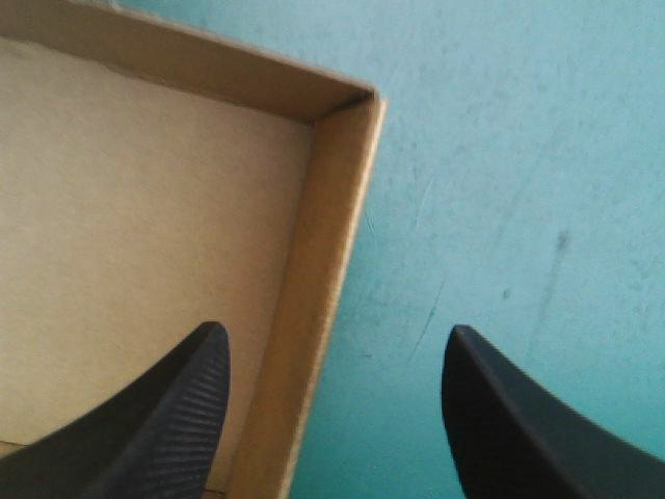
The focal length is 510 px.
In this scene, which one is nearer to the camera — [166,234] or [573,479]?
[573,479]

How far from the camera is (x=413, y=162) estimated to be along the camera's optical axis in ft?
0.788

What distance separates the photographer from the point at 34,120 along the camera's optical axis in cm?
22.1

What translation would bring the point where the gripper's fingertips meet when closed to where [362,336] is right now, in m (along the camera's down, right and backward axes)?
(0.021, 0.013, -0.121)

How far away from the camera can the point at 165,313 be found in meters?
0.231

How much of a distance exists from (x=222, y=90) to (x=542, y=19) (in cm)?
15.2

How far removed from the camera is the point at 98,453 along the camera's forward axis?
68 mm

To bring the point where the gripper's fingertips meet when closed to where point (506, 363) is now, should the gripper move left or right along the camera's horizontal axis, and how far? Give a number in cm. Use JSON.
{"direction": "right", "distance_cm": 3.2}

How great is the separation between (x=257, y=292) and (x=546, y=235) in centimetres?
14.1

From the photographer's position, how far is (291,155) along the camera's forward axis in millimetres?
233

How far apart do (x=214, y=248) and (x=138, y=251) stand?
3.3 cm

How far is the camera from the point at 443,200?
243mm

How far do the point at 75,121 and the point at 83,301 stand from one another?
7.9cm

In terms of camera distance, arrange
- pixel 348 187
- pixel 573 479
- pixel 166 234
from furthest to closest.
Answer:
pixel 166 234 → pixel 348 187 → pixel 573 479

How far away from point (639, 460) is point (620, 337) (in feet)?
0.705

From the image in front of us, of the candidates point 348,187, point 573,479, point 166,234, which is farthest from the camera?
point 166,234

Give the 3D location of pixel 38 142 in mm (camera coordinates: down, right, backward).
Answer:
(-35, -125, -222)

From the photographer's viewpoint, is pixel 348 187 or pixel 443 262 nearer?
pixel 348 187

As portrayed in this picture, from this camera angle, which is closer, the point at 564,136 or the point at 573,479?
the point at 573,479

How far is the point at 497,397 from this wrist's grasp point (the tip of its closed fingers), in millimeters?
43

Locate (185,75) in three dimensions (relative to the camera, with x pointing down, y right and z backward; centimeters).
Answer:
(-6.0, -5.8, -20.6)

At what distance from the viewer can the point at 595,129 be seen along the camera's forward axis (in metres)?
0.248

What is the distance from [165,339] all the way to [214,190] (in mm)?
70

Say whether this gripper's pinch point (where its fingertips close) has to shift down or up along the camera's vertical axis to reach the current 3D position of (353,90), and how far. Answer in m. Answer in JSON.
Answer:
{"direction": "up", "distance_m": 0.078}

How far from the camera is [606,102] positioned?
0.247 metres

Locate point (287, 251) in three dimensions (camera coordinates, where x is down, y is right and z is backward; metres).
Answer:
(0.012, -0.020, -0.235)

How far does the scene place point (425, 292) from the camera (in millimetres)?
245
